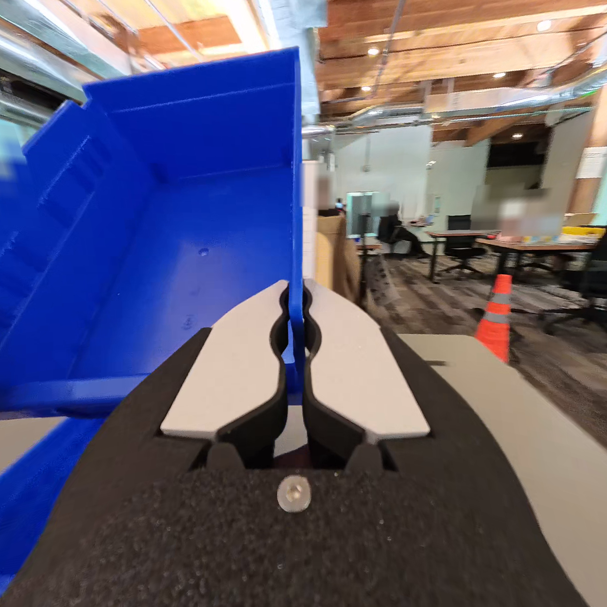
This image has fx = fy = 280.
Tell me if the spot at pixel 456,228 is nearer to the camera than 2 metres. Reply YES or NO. NO
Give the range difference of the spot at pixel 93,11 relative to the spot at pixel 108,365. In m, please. The spot at pixel 93,11 is farther by 2.9 metres.
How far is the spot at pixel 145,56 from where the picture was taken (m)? About 3.5 metres.
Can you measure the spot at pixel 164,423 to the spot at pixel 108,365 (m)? Just about 0.2 metres.
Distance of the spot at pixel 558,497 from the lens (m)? Roughly 0.3 metres.
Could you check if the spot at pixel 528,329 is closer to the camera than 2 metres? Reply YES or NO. NO
